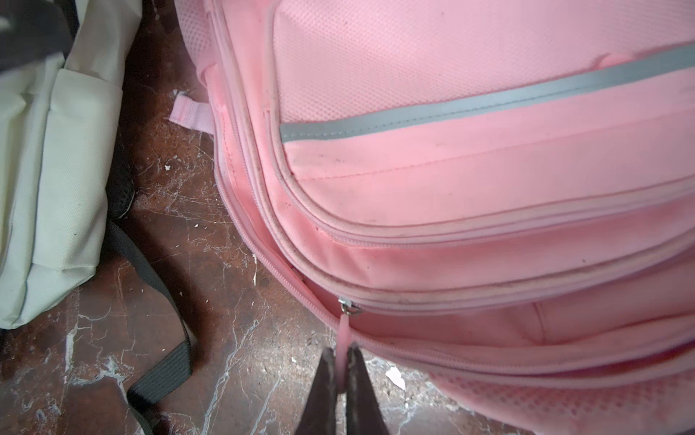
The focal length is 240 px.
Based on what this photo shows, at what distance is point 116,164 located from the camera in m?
0.236

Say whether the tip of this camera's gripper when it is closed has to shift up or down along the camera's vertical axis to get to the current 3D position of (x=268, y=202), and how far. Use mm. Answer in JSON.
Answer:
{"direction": "up", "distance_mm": 59}

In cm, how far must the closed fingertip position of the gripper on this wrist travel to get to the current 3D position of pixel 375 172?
7.9

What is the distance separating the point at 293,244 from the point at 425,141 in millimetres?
81

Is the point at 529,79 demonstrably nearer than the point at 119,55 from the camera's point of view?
Yes

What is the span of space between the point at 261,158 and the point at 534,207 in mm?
133

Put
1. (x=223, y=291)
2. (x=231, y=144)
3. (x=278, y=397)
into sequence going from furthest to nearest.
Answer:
(x=223, y=291) > (x=278, y=397) > (x=231, y=144)

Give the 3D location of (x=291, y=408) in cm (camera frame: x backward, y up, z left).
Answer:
(-18.9, -13.7, 3.7)

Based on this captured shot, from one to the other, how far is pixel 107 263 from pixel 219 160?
0.637ft

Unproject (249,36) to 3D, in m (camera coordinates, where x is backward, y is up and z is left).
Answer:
(-0.140, 0.097, 0.051)

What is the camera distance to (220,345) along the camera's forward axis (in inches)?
8.22

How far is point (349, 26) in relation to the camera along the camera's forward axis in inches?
5.03

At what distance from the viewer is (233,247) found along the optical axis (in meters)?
0.215

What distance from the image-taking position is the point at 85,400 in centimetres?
23.7

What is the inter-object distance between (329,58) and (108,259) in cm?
28.1

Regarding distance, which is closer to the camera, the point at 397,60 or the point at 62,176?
the point at 397,60

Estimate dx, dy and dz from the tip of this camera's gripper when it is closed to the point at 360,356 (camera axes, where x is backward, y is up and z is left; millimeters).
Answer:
(8, 5, -7)

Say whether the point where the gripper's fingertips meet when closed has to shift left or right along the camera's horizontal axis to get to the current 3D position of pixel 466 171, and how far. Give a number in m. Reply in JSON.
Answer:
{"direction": "right", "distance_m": 0.060}

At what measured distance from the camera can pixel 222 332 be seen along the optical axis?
209 millimetres

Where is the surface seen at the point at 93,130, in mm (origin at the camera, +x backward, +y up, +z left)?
(-210, 71, 212)

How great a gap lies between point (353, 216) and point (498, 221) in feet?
0.216

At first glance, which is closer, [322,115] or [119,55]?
[322,115]

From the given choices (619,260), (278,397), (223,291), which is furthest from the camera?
(223,291)

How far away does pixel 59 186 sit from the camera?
200mm

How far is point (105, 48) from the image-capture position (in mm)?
212

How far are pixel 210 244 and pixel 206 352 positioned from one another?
87 mm

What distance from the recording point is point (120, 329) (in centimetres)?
23.5
